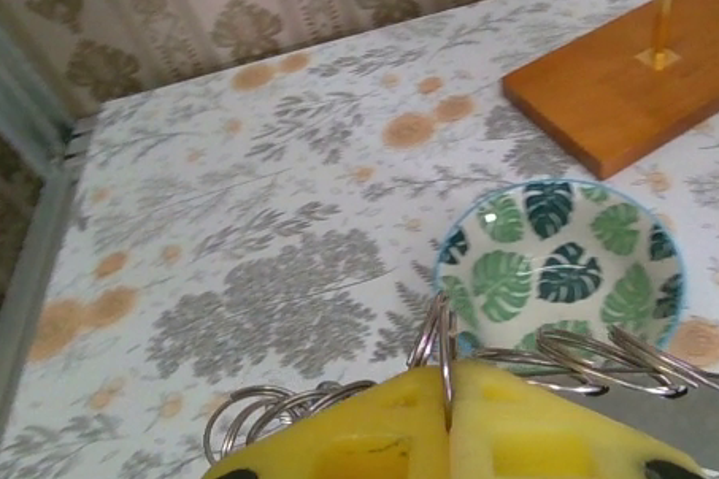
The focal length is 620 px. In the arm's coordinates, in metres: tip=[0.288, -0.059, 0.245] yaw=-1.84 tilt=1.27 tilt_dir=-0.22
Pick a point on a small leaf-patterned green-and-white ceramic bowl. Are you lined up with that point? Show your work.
Small leaf-patterned green-and-white ceramic bowl: pixel (561, 272)
Going straight down, the gripper lands: below the image
Offset right in the image ≈ 0.033 m
Offset up in the image ≈ 0.176 m
Image right, in the arm's axes = (cos(yaw), sin(yaw)) = (cos(-1.84), sin(-1.84)) = (-0.266, -0.964)
Image up, in the arm's axes = (-sin(yaw), cos(yaw)) = (0.964, -0.266)
Move = offset right × image right + offset up × image up = 0.033 × (-0.266, -0.964) + 0.176 × (0.964, -0.266) = (0.161, -0.079) m
Goal = tip + move = (0.288, -0.059) + (0.161, -0.079) = (0.449, -0.138) m
Distance to move = √(0.161² + (-0.079)²) = 0.179 m
Lined up (within 0.02 m)? 0.179 ≥ 0.02, so no
